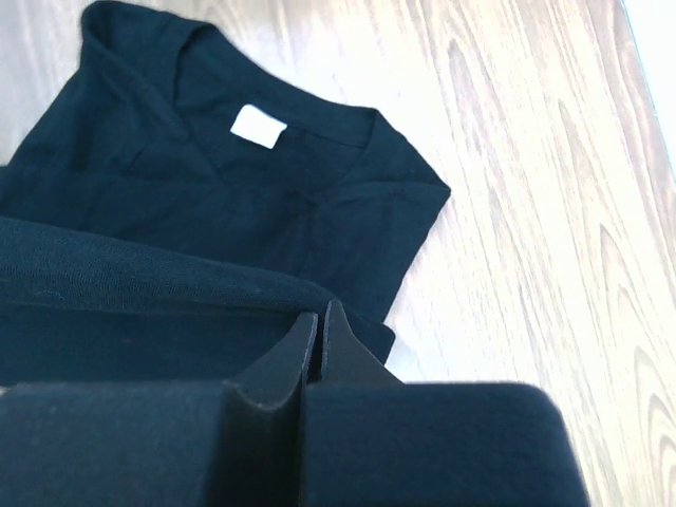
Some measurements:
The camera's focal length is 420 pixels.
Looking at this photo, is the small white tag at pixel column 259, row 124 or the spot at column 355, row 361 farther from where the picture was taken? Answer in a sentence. Ranking the small white tag at pixel column 259, row 124 and the spot at column 355, row 361 by depth, the farther comes out as the small white tag at pixel column 259, row 124.
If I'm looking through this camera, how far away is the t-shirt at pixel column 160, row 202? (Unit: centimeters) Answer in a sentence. Seen from the camera, the t-shirt at pixel column 160, row 202 lies at a depth of 28.5 cm.
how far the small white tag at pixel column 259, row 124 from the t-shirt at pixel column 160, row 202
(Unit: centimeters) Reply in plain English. Straight-line distance, the small white tag at pixel column 259, row 124 to the t-shirt at pixel column 160, row 202: 8.8 cm.
